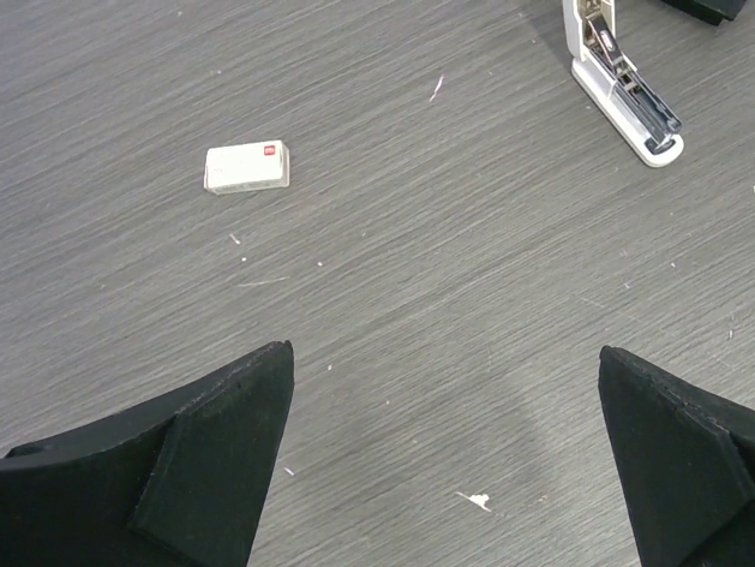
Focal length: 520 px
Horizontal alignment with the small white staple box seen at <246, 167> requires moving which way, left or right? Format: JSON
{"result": "left"}
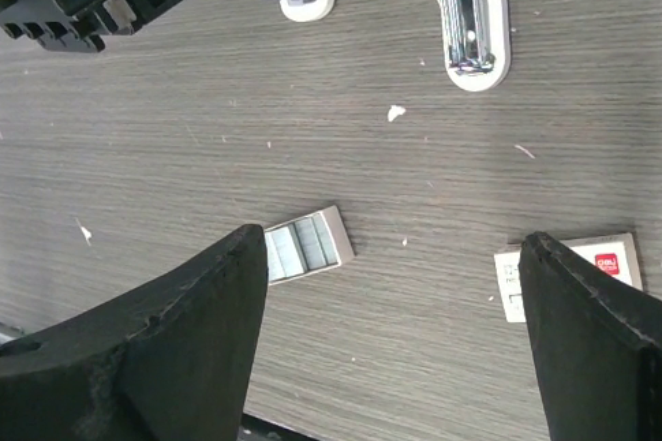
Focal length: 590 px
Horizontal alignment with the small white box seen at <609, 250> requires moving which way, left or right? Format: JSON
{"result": "right"}
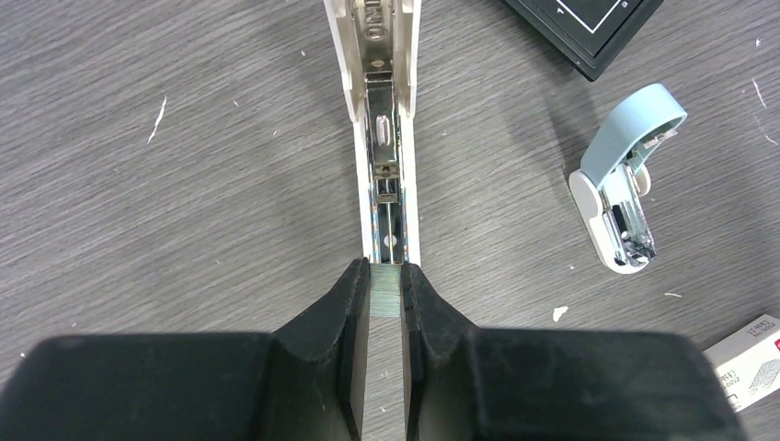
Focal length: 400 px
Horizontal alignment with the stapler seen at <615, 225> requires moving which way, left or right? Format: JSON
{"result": "right"}
